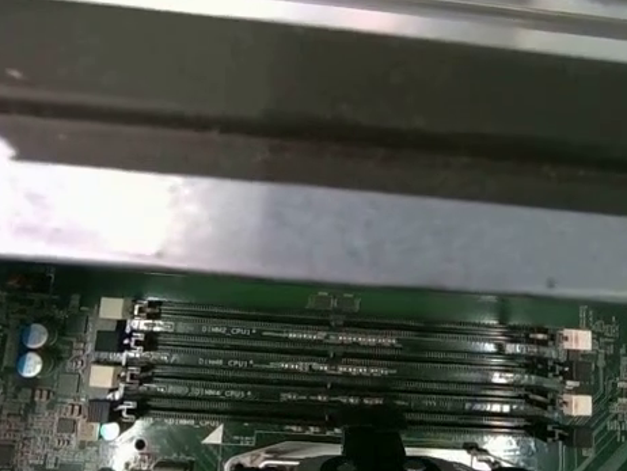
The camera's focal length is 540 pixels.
The spot at pixel <76, 360> is at a depth of 183 millimeters.
The spot at pixel <555, 421> and the spot at pixel <45, 425> sit about 169 millimeters from each other.
The segment joining the spot at pixel <94, 262> and the spot at pixel <463, 350> has a length of 168 millimeters.
The spot at pixel <217, 61> is at a depth of 39 millimeters.
